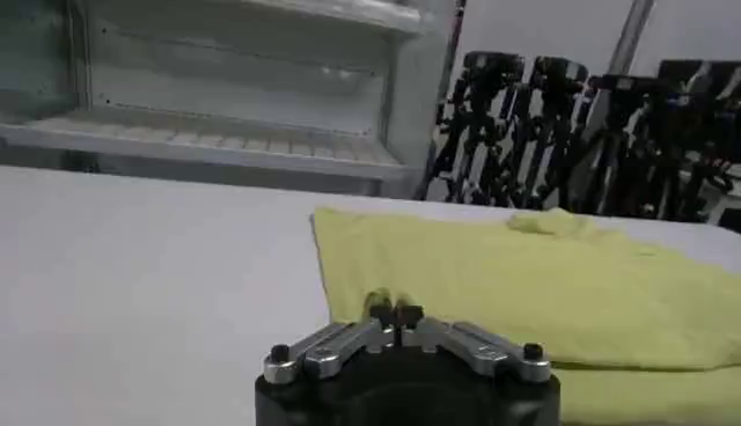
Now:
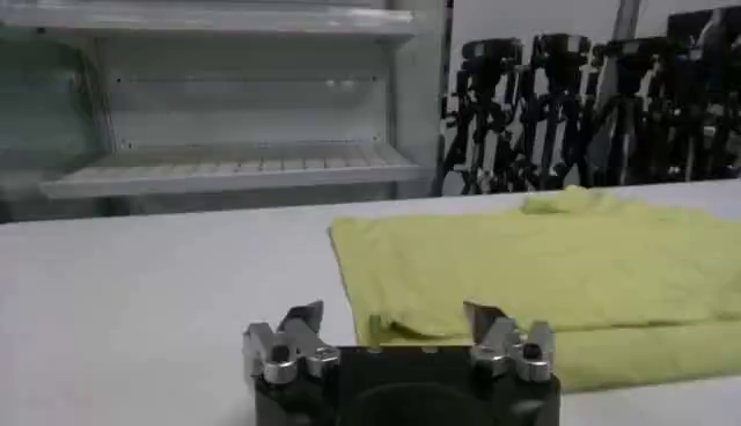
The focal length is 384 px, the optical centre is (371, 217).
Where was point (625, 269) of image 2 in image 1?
[605, 297]
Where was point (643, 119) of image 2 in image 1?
[626, 155]
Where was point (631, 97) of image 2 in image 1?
[619, 132]
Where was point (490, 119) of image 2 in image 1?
[483, 132]
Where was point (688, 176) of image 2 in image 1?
[660, 215]
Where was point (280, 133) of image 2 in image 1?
[270, 114]
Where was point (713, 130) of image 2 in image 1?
[689, 175]
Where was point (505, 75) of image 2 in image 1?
[503, 91]
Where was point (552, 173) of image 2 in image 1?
[535, 194]
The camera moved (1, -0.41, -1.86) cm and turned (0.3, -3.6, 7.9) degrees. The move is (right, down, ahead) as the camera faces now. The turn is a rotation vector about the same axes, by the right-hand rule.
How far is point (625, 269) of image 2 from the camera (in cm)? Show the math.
In image 1: (605, 297)
Lens distortion: small
Without the rotation = (605, 297) rotated by (-0.3, 3.6, -7.9) degrees = (649, 266)
Disparity in x = 649 - 625 = 24 px
Pixels from centre = 649 - 371 = 278 px
Depth = (focal length * move right - pixels from centre * move ahead) / disparity = (384 * 1 - 278 * (-1.86)) / 24 = (384 - (-517.08)) / 24 = 901.08 / 24 = 37.5 cm
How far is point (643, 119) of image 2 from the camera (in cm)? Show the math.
In image 1: (626, 155)
Lens distortion: small
Without the rotation = (626, 155) rotated by (-0.3, 3.6, -7.9) degrees = (650, 117)
Disparity in x = 650 - 643 = 7 px, too small to triangulate
Estimated depth ≈ 132.6 cm
